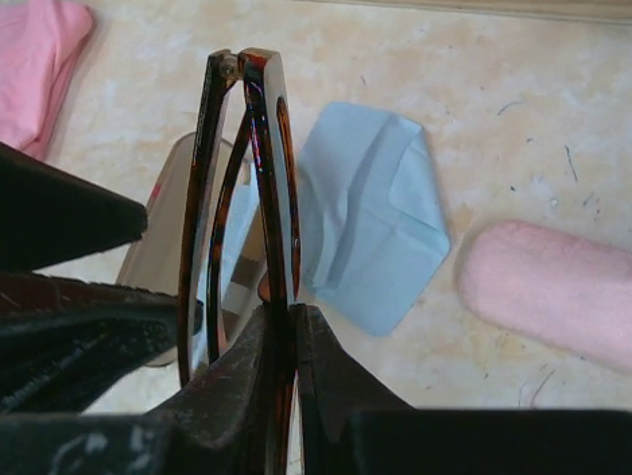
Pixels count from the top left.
| range the spot at pixel (377, 2) to the spot at pixel (477, 266) (centimeters) | 22.3 |
| the spot at pixel (167, 185) depth estimate (centimeters) | 34.1 |
| farther from viewpoint the spot at pixel (477, 266) vs the spot at pixel (130, 348) | spot at pixel (477, 266) |
| depth of the spot at pixel (104, 348) (centimeters) | 13.0 |
| deeper of the spot at pixel (450, 390) and the spot at pixel (377, 2) | spot at pixel (377, 2) |
| measured depth of the spot at pixel (433, 343) (centimeters) | 32.3 |
